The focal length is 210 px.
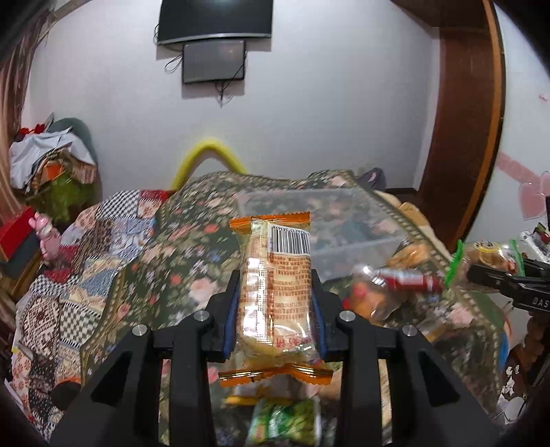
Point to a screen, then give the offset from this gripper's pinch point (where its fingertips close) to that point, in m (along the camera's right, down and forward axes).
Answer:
(212, 62), offset (-0.379, -1.002, 0.830)

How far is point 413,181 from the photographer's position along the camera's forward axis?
2.013 m

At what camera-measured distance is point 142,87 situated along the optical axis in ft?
3.155

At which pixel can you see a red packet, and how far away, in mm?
(401,278), 212 mm

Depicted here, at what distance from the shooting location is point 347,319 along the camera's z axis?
0.243 ft

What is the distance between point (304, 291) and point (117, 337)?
322 mm

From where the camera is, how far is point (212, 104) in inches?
46.45

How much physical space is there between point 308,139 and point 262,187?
962mm

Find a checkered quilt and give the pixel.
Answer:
(86, 240)

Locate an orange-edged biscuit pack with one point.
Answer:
(275,288)

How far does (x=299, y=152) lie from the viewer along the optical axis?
5.011 ft

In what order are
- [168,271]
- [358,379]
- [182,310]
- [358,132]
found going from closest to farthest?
[358,379] → [182,310] → [168,271] → [358,132]

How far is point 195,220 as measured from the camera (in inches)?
17.87

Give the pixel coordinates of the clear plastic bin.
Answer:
(320, 224)

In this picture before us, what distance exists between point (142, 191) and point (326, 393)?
935mm

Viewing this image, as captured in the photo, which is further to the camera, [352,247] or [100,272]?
[100,272]

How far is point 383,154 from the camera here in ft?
5.642

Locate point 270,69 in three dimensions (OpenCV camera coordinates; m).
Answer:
(-0.034, -1.014, 1.135)

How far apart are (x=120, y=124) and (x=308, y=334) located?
1.611 m

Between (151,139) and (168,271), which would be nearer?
(168,271)

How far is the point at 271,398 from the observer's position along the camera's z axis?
6.34 inches

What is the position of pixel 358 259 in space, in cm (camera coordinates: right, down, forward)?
(12.4, 5.6, 29.6)
